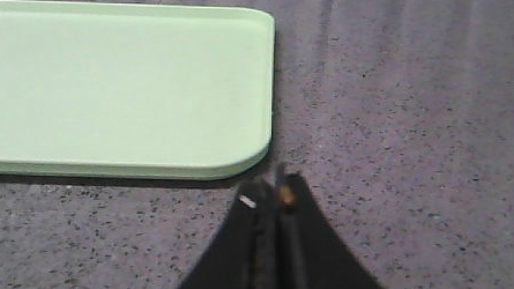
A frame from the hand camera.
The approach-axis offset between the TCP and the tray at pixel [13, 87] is 256 mm.
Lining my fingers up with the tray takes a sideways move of 172 mm to the left.
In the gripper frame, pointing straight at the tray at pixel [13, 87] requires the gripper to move down.
